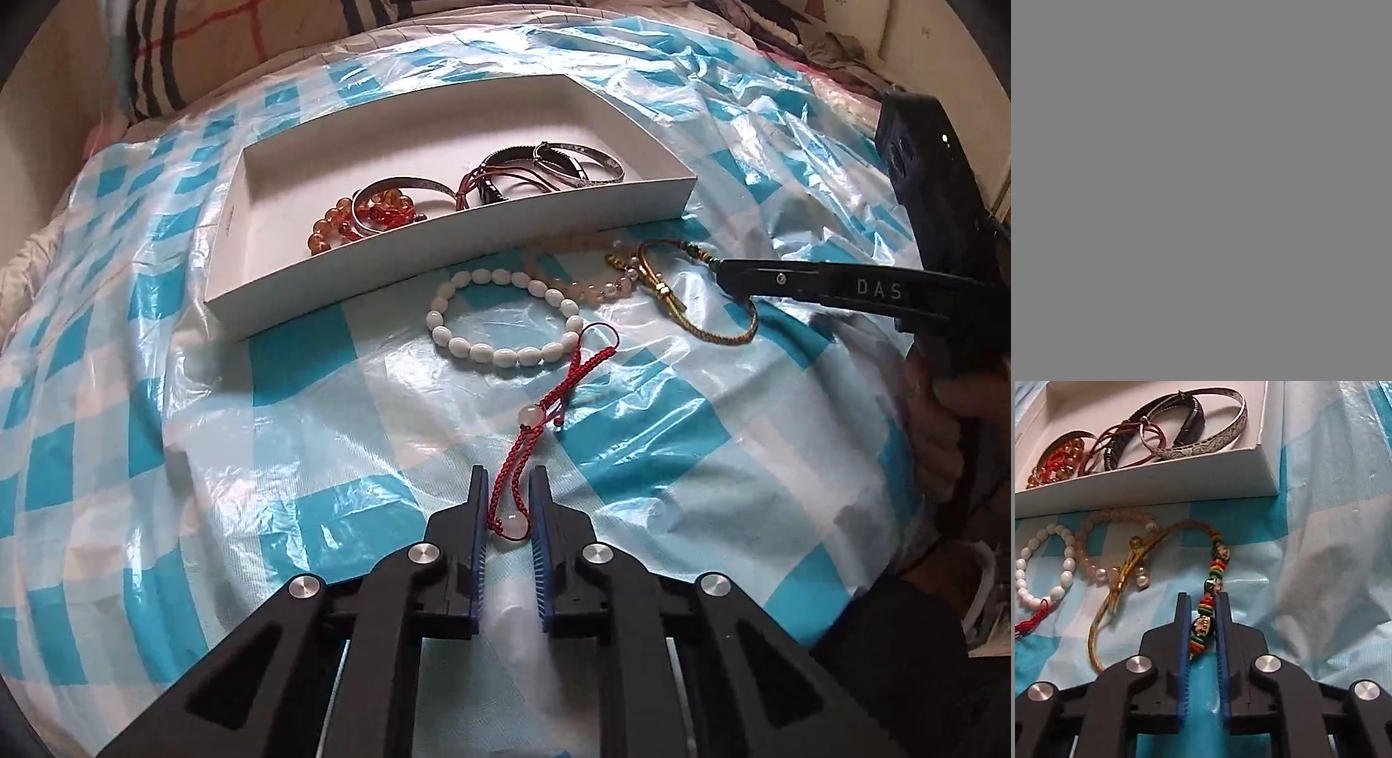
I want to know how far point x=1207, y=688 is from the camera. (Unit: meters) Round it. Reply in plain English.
That's 0.11 m.
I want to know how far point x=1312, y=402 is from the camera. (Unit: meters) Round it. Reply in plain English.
That's 0.14 m.
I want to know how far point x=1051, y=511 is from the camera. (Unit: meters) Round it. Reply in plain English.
That's 0.22 m.
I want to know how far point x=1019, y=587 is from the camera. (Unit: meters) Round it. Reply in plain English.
That's 0.19 m.
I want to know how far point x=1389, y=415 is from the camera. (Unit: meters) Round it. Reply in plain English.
That's 0.11 m.
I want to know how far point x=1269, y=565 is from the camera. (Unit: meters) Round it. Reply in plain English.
That's 0.13 m.
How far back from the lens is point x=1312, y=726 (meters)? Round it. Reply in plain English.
Maybe 0.06 m.
